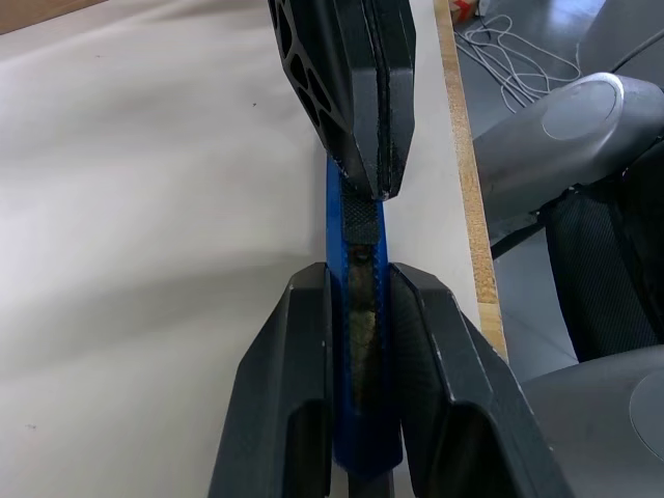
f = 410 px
distance from camera to the point at 267,155? I need it in inches. A rough figure will do. Digits only.
Answer: 5
Does the point at 160,371 fall at a range of less than 2 in from the camera? Yes or no?
Answer: no
Compute the norm of the vector from the point at 558,108 to the point at 275,131. I need it in inches. A rough figure will do. Digits only.
Answer: 12
Okay, the point at 366,201 versus the point at 558,108: which one's closer to the camera?
Answer: point at 366,201
How far from the camera would you say the point at 275,131 is? I need it in inches. A rough figure will do. Digits only.
Answer: 5
Could you estimate how far the point at 276,171 is from the camera? I need it in inches. A rough figure will do. Digits only.
Answer: 5
